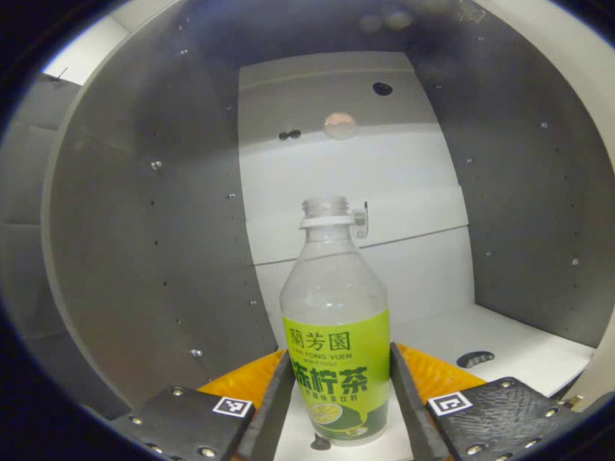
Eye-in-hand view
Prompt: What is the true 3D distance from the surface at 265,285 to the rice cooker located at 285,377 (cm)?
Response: no rice cooker in view

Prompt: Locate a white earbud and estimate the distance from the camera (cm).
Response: can't see any white earbud

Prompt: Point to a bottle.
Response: 335,331

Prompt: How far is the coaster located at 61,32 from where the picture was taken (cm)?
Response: no coaster in view

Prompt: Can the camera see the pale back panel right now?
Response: yes

